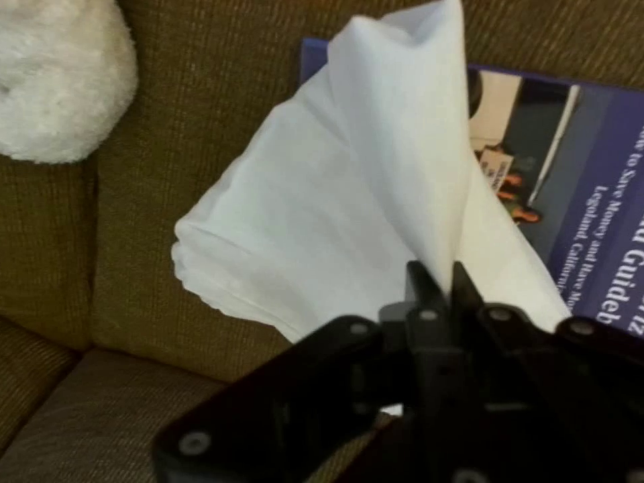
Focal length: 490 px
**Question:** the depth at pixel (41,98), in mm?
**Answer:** 246

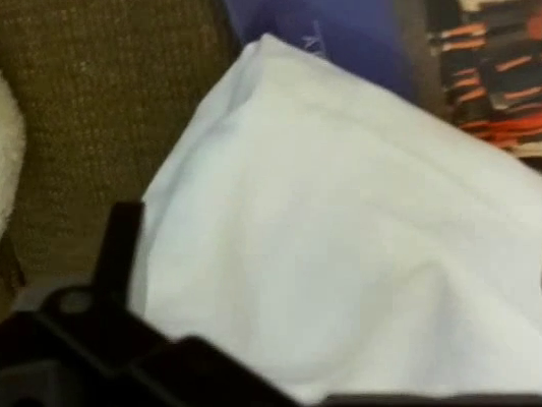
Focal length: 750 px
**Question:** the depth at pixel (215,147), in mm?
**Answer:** 230

